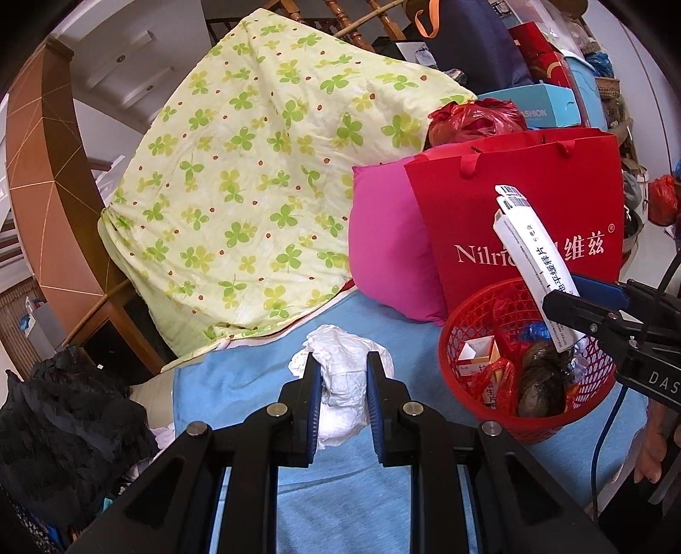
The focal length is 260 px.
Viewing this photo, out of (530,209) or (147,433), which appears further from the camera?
(147,433)

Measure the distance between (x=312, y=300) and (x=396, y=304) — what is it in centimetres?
39.9

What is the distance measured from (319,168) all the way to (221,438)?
2.814 ft

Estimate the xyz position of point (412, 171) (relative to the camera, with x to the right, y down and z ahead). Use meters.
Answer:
(0.105, -0.175, 0.340)

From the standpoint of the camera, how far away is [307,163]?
810 mm

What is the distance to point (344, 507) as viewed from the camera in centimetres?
27.9

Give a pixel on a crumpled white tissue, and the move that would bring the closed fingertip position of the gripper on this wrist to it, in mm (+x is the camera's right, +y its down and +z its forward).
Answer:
(340, 383), offset (1, 3, -26)

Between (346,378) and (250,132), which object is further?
(250,132)

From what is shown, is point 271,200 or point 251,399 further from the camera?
point 271,200

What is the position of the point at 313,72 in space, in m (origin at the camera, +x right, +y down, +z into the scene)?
(-0.090, -0.733, 0.640)

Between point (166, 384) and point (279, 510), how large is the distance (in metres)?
0.661

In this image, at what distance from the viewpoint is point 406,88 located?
51.0 centimetres

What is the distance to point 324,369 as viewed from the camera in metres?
0.109

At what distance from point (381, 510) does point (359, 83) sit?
0.926 m

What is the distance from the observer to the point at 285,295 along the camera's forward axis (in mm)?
917

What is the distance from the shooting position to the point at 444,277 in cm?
43.2

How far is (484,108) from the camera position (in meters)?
0.362

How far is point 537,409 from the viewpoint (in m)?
0.168
